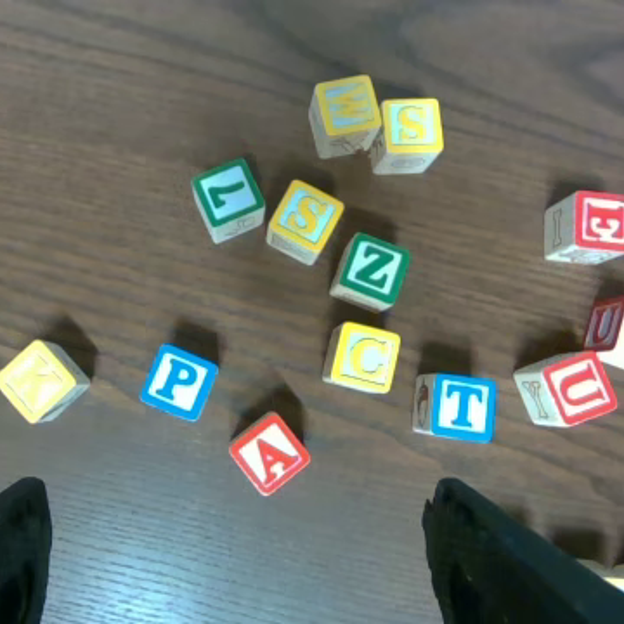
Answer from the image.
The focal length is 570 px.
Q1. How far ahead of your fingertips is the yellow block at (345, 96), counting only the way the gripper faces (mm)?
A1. 246 mm

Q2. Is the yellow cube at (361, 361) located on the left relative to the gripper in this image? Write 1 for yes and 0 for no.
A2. 0

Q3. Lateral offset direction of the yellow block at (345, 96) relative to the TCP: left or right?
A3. right

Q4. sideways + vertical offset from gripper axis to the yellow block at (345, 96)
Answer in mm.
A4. 60 mm right; 44 mm up

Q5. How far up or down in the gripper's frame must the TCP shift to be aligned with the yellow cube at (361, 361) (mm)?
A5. 71 mm down

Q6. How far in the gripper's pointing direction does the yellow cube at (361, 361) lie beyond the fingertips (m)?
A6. 0.168 m

